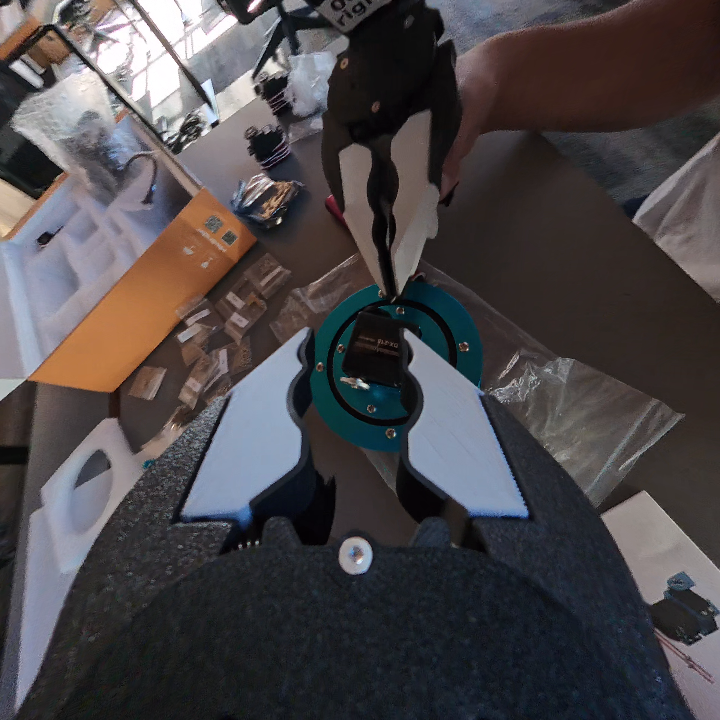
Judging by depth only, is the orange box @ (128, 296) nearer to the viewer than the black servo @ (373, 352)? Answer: nope
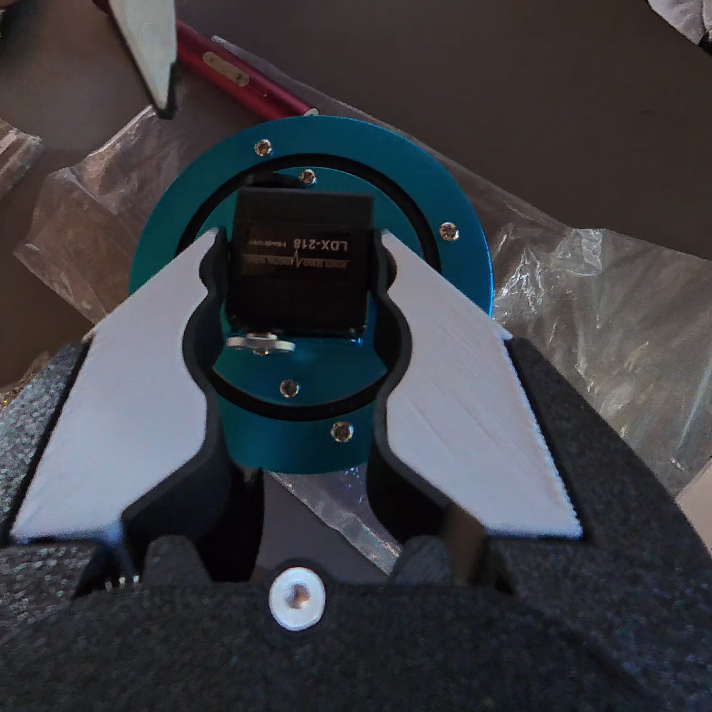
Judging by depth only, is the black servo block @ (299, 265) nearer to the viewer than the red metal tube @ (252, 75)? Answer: yep
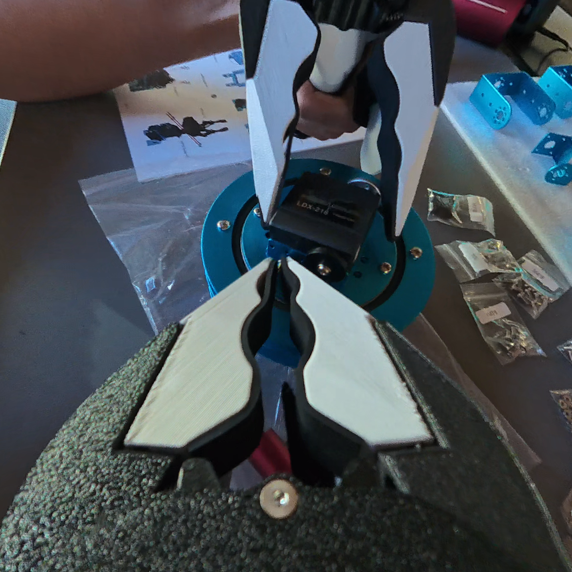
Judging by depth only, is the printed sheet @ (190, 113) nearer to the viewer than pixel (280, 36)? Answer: nope
